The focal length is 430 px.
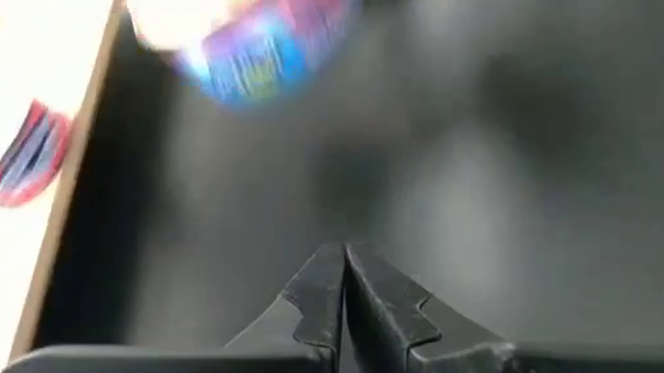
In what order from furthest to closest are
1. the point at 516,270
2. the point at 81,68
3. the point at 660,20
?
the point at 81,68, the point at 660,20, the point at 516,270

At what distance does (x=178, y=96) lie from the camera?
0.967 feet

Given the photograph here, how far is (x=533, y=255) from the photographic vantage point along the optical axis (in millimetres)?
194

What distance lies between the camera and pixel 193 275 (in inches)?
9.25

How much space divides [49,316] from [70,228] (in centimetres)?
5.7

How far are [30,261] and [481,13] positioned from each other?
0.289m

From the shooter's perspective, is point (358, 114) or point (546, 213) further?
point (358, 114)

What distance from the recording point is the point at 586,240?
191 millimetres

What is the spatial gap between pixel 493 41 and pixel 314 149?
0.117 m

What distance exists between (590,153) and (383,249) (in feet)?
0.351

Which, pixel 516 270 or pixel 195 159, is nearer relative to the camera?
pixel 516 270

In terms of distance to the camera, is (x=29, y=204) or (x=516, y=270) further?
(x=29, y=204)

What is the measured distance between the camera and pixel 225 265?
0.762 ft

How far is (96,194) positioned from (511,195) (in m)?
0.256

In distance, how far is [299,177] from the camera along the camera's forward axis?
24.2 centimetres

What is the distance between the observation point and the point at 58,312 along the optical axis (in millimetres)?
249

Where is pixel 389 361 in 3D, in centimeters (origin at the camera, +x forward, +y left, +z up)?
(6.9, -0.9, -2.9)

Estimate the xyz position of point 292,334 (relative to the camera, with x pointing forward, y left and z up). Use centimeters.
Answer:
(6.1, 0.6, -2.1)

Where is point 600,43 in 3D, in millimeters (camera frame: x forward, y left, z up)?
(226, -138, 74)

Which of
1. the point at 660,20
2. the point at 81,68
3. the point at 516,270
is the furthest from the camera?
the point at 81,68

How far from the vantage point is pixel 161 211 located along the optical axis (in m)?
0.258

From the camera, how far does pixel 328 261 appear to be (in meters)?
0.091

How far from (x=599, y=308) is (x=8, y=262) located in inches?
11.46
